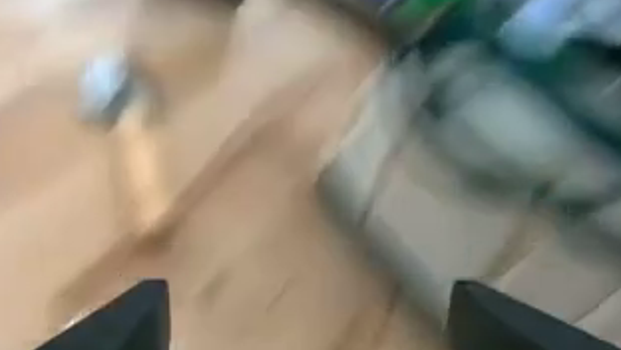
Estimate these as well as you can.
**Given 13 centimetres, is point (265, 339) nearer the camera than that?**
No

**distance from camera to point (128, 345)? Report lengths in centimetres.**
7.8 centimetres

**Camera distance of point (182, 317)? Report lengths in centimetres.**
23.7 centimetres

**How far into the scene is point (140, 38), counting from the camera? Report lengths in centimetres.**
37.7 centimetres

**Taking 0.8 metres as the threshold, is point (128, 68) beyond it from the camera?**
No

